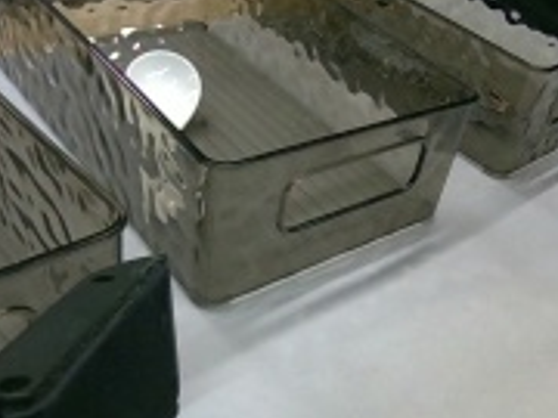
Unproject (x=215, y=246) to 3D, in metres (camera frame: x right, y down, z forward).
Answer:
(-0.025, 0.015, 0.277)

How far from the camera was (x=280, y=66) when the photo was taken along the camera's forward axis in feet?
1.505

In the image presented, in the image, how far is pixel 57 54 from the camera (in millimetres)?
347

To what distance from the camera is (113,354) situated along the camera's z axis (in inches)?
3.07

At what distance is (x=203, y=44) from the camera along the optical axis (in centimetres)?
49.4

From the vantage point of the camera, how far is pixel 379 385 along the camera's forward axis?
0.272 m

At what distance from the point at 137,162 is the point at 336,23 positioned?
16.8cm

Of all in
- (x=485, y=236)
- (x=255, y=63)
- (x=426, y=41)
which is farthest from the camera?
(x=255, y=63)

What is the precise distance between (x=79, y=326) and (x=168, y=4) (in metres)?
0.452

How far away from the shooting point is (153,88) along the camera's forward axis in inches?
15.63

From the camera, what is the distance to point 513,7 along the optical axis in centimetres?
52.4

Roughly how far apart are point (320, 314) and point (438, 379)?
0.195ft

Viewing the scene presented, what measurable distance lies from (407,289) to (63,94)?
0.644 feet

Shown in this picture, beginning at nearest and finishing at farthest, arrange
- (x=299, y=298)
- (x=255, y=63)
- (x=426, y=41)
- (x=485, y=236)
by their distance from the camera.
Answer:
(x=299, y=298), (x=485, y=236), (x=426, y=41), (x=255, y=63)

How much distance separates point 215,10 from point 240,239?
270 millimetres

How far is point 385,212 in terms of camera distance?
0.329m

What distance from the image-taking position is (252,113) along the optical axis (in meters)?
0.430

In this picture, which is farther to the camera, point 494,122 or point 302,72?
point 302,72

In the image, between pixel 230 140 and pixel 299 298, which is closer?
pixel 299 298

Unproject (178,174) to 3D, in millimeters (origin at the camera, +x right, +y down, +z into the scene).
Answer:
(-38, -13, 272)

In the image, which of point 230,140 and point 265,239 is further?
point 230,140

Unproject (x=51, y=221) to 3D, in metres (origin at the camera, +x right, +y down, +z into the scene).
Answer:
(-0.085, 0.005, 0.268)
